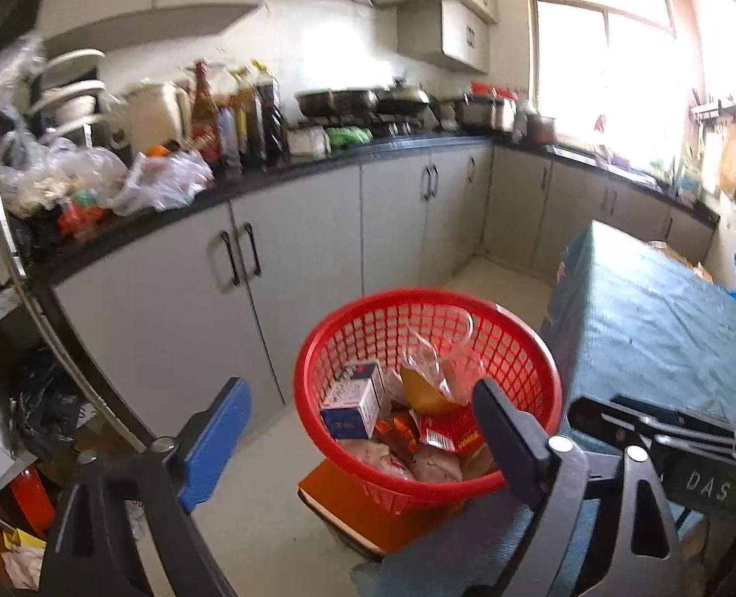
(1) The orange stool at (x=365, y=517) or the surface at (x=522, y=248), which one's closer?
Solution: The orange stool at (x=365, y=517).
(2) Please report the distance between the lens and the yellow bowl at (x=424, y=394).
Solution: 264 mm.
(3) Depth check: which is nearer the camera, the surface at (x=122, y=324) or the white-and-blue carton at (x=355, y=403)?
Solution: The white-and-blue carton at (x=355, y=403).
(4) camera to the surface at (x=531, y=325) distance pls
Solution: 1313 mm.
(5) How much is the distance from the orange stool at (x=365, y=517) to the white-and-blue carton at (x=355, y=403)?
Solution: 161 mm.
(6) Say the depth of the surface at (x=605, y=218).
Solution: 1206 mm.
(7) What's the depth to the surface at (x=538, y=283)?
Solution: 1619 mm.
